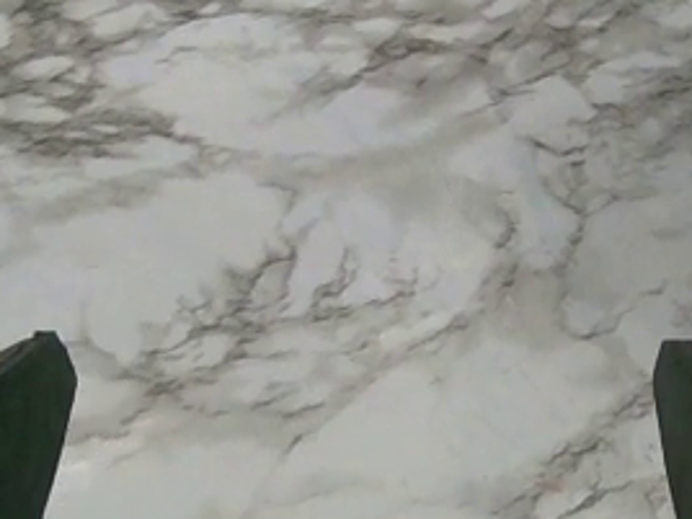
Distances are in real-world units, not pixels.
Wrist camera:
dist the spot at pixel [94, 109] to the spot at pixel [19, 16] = 2.2 inches
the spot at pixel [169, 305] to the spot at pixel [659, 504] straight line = 9.1 inches
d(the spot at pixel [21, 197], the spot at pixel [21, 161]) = 0.6 inches
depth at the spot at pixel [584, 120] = 19.3 inches
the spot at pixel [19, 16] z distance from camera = 18.1 inches
